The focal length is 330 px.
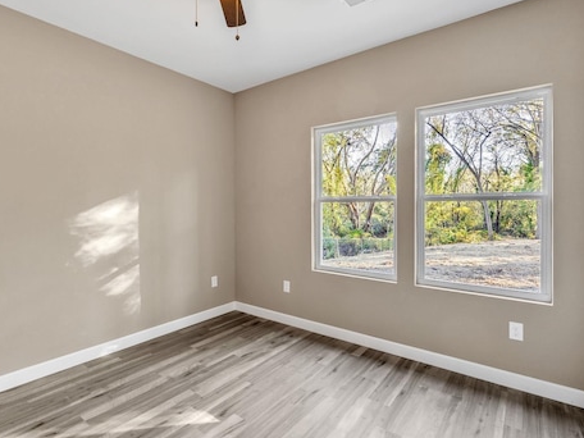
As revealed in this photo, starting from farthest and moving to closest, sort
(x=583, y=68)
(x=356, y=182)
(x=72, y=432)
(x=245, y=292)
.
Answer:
(x=245, y=292)
(x=356, y=182)
(x=583, y=68)
(x=72, y=432)

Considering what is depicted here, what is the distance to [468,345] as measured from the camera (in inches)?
106

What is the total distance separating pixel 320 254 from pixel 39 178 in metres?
2.62

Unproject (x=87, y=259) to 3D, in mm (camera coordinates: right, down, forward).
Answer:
(-1765, 348, 2773)

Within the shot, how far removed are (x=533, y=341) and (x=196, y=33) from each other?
3.46 meters

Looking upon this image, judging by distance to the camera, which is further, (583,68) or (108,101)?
(108,101)

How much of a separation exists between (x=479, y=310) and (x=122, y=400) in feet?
8.81

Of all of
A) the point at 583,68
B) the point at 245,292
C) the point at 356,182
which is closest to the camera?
the point at 583,68

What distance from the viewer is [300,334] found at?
3477 millimetres

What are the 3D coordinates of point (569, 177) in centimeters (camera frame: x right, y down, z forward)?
(181, -27, 231)

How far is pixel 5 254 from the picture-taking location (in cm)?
230

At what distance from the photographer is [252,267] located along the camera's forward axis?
406 centimetres

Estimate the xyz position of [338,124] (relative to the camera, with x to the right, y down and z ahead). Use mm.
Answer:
(455, -945, 3400)

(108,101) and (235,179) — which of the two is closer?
(108,101)

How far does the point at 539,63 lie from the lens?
2397 mm

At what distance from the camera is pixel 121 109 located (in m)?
2.99

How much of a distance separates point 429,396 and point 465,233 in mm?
1252

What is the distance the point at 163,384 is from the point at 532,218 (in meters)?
2.96

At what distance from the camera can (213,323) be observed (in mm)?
3732

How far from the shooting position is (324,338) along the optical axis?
3388mm

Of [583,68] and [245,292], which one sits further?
[245,292]

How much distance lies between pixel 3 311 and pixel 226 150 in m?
2.67

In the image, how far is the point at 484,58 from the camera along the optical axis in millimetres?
2589
